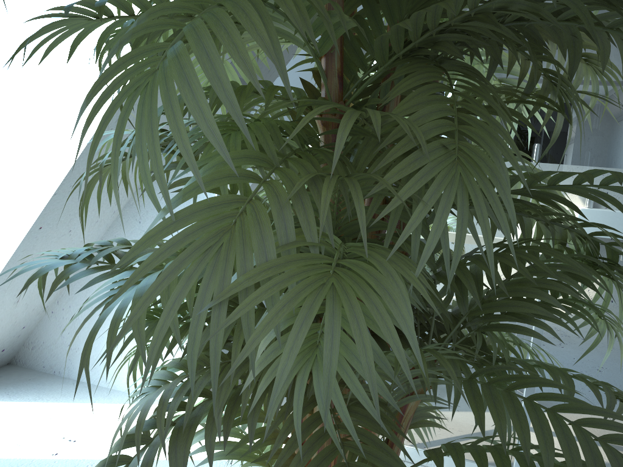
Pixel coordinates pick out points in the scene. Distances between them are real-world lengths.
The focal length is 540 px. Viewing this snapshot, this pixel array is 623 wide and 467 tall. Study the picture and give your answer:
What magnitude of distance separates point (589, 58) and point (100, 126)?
681 mm

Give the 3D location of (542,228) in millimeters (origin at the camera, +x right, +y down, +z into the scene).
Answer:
(345, -7, 804)

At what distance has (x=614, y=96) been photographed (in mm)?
2244

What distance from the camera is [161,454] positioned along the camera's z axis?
6.14ft

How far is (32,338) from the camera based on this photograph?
2.46 m

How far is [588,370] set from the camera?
231cm

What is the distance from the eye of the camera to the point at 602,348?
224 centimetres

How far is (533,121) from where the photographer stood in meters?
1.73

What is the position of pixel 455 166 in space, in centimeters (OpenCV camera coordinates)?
(12, -5, 44)

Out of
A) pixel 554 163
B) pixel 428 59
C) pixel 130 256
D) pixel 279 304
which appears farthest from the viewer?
pixel 554 163

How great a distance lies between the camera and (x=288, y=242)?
38 cm

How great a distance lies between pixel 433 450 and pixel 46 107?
168 cm

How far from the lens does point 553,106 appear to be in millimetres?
719

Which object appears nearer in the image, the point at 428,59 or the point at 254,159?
the point at 254,159

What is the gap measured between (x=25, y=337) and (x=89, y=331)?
336 millimetres

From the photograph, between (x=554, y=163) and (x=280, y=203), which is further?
(x=554, y=163)

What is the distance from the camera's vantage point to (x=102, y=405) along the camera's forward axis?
7.19ft

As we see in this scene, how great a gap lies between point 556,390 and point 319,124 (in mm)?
2320

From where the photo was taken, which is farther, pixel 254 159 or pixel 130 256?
pixel 254 159

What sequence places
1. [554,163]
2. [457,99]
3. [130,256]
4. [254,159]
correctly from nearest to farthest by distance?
[130,256], [254,159], [457,99], [554,163]

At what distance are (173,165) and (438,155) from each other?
43cm

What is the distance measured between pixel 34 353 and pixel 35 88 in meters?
1.28

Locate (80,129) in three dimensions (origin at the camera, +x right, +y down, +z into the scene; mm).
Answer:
(-748, -338, 1747)
